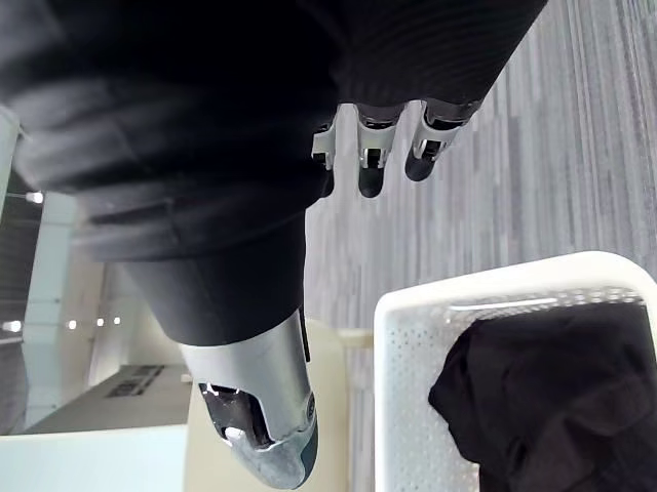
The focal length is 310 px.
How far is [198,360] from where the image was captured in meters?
0.072

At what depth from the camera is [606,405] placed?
18.5 centimetres

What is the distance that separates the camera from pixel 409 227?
46.34 inches

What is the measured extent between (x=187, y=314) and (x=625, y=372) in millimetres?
243

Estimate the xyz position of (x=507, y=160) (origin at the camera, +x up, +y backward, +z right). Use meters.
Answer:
(0.256, -0.812, 0.486)

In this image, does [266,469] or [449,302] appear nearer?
[266,469]

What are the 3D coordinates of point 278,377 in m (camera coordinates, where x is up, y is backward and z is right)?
(-0.032, -0.082, -0.011)

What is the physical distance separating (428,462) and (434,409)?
0.185 ft

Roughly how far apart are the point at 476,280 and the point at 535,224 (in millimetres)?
638

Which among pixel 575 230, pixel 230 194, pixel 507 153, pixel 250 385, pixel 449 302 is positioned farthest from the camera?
pixel 507 153

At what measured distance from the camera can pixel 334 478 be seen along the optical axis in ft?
1.347

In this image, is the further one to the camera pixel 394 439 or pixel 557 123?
pixel 557 123

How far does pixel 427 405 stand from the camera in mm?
342

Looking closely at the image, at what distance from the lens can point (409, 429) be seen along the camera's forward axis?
1.096 feet

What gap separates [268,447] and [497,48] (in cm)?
13.1

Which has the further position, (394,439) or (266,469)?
(394,439)

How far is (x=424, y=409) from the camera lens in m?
0.340

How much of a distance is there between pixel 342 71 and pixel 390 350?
32.5cm

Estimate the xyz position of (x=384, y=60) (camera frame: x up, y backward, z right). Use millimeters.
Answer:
(42, -66, 13)

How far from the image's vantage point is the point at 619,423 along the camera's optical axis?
0.589ft

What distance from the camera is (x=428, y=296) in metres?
0.298

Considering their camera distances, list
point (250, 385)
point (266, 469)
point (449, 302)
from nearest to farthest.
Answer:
point (250, 385) < point (266, 469) < point (449, 302)

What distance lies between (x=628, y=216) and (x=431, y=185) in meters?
0.573
